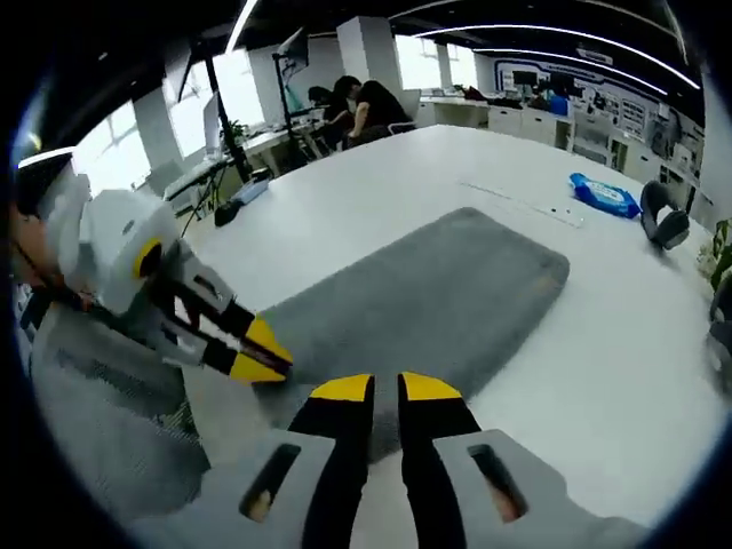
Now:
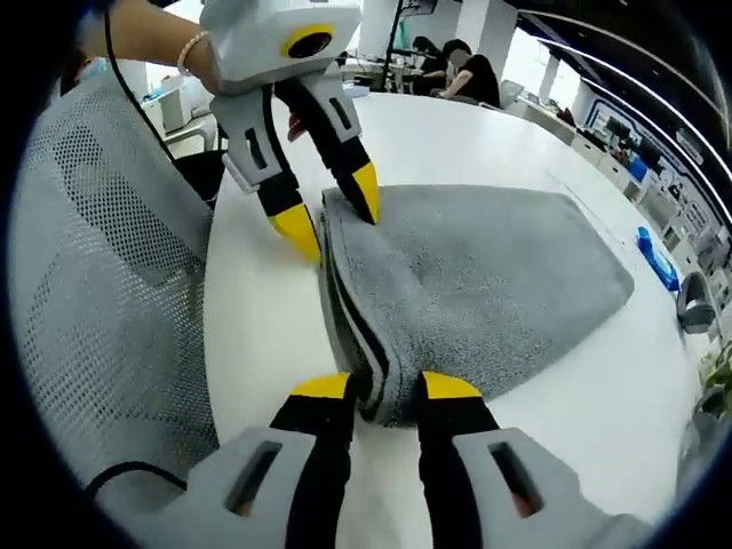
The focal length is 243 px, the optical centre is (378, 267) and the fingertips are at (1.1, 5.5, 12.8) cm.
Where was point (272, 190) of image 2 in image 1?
[212, 357]
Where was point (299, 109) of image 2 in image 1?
[182, 295]
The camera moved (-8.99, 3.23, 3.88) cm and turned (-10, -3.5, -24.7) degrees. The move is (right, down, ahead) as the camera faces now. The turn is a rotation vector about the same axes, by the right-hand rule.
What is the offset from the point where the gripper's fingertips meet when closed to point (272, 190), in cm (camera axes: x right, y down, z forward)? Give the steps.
Match in image 1: (212, 357)
Lens distortion: too large to triangulate
Estimated depth ~ 13.3 cm
Right of the camera ~ -6.5 cm
Down from the camera ~ -4.7 cm
From the fingertips = (right, down, depth) - fingertips = (-6.5, -4.7, 13.3) - (1.1, 5.5, 12.8) = (-7.6, -10.2, 0.5) cm
Between the fingers? no
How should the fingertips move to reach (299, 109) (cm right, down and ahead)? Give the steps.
Match in image 1: (182, 295)
Lens distortion: too large to triangulate
Estimated depth ~ 13.8 cm
Right of the camera ~ -5.6 cm
Down from the camera ~ -11.1 cm
From the fingertips = (right, down, depth) - fingertips = (-5.6, -11.1, 13.8) - (1.1, 5.5, 12.8) = (-6.7, -16.6, 1.0) cm
Between the fingers? no
